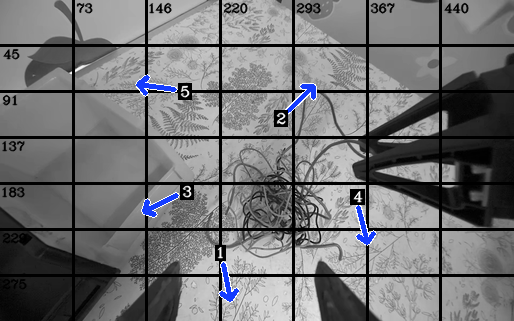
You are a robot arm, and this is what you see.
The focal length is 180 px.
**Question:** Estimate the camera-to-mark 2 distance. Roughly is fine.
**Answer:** Along the camera's viewing axis, mark 2 is 35 cm out.

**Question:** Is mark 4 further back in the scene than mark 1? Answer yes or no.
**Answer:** yes

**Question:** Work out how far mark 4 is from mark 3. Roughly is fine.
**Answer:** distance from mark 4 to mark 3 is roughly 30 cm

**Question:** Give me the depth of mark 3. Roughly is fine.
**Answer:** Measured from the camera, mark 3 is 20 cm away.

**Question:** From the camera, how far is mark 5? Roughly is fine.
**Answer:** In camera coordinates, mark 5 has a depth of 30 cm.

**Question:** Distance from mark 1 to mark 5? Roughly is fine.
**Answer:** Going straight from mark 5 to mark 1 covers 33 cm.

